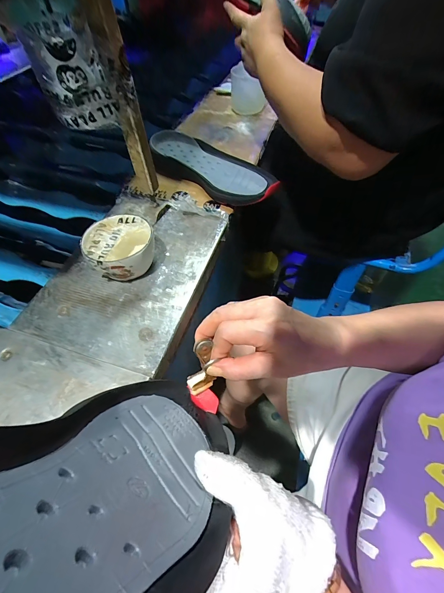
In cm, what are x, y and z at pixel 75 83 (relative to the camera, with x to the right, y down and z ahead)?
(-18.8, -27.2, 35.4)

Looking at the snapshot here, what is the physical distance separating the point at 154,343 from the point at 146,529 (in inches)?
10.40

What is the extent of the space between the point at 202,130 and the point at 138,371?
0.65m

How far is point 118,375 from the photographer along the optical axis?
358 mm

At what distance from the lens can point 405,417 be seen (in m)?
0.24

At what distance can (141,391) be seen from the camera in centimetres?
23.6

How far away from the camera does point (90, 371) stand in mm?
364

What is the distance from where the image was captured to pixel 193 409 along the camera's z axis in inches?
10.30

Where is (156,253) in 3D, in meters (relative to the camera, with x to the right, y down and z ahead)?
(-0.115, -0.075, 0.486)

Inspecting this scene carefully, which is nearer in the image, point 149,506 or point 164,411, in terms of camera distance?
point 149,506

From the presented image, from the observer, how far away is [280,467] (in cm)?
87.1

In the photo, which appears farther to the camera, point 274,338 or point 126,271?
point 126,271

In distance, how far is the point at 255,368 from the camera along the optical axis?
0.783ft

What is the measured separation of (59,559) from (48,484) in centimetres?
3.1

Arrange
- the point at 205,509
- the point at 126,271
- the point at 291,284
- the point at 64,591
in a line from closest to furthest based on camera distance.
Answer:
1. the point at 64,591
2. the point at 205,509
3. the point at 126,271
4. the point at 291,284

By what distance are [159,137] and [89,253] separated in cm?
39.1

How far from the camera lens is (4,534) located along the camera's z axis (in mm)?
91

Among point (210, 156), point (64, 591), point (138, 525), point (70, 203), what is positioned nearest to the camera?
point (64, 591)

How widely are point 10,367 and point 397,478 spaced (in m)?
0.46

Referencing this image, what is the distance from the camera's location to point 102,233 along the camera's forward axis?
17.05 inches

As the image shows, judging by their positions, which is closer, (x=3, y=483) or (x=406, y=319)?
(x=3, y=483)

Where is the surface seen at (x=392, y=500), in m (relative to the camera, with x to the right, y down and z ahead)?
(0.134, 0.161, 0.218)

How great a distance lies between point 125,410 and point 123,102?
406mm
